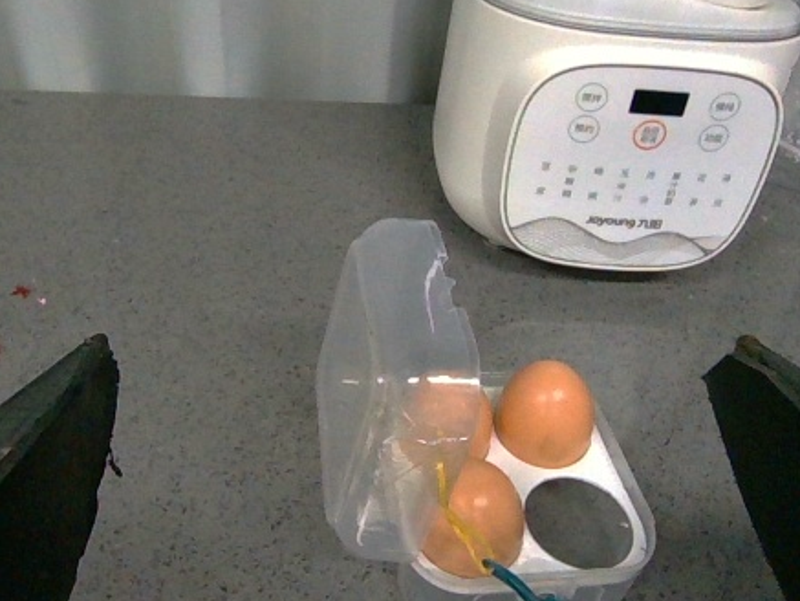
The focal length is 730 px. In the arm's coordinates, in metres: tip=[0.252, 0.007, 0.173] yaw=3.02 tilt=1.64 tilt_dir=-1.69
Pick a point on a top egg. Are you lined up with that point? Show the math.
Top egg: at (546, 400)
Spot straight below the gripper: below the picture
Offset right in the picture: about 0.080 m
Offset up in the picture: about 0.161 m
Picture right, in the arm's axes = (cos(yaw), sin(yaw)) = (cos(3.02), sin(3.02)) = (-0.993, 0.121)
Picture up, in the arm's axes = (-sin(yaw), cos(yaw)) = (-0.121, -0.993)
Move = offset right * picture right + offset up * picture up = 0.080 * (-0.993, 0.121) + 0.161 * (-0.121, -0.993) = (-0.099, -0.150) m
Goal = tip + move = (0.252, 0.007) + (-0.099, -0.150) = (0.153, -0.143) m
Distance to move = sqrt((-0.099)^2 + (-0.150)^2) = 0.180 m
Lined up (within 0.02 m)? 0.180 >= 0.02, so no
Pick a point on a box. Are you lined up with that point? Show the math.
Box: at (400, 339)
Spot straight below the gripper: below the picture
Offset right in the picture: about 0.009 m
Offset up in the picture: about 0.101 m
Picture right, in the arm's axes = (cos(yaw), sin(yaw)) = (cos(3.02), sin(3.02)) = (-0.993, 0.121)
Picture up, in the arm's axes = (-sin(yaw), cos(yaw)) = (-0.121, -0.993)
Move = offset right * picture right + offset up * picture up = 0.009 * (-0.993, 0.121) + 0.101 * (-0.121, -0.993) = (-0.021, -0.099) m
Goal = tip + move = (0.252, 0.007) + (-0.021, -0.099) = (0.231, -0.092) m
Distance to move = sqrt((-0.021)^2 + (-0.099)^2) = 0.101 m
Lined up (within 0.02 m)? 0.101 >= 0.02, so no
